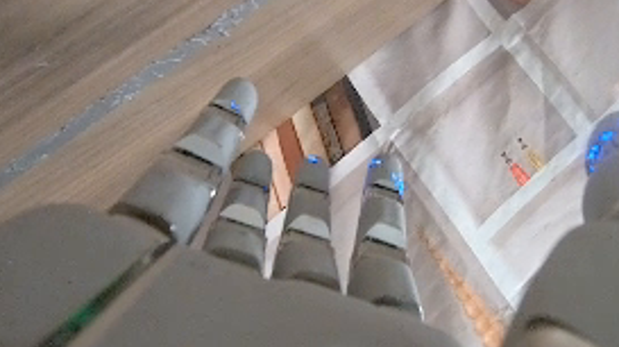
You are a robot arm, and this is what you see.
(1) Guess how far the spot at [592, 121] is from the lens.
Solution: roughly 0.536 meters
(2) Guess how far the spot at [436, 302] is from the lens.
Solution: roughly 0.524 meters
(3) Guess how far the spot at [497, 98] is from the lens.
Solution: roughly 0.555 meters
(4) Guess how far the spot at [558, 32] is from the lens.
Solution: roughly 0.552 meters
(5) Guess how far the spot at [64, 80] is from the lens.
Solution: roughly 0.255 meters
(6) Guess how far the spot at [463, 184] is from the lens.
Solution: roughly 0.541 meters
(7) Does the spot at [586, 66] sit beyond the 0.84 meters mark from the camera?
Solution: no
(8) Estimate the true distance between the spot at [436, 302] and the spot at [586, 66].
Solution: roughly 0.303 meters
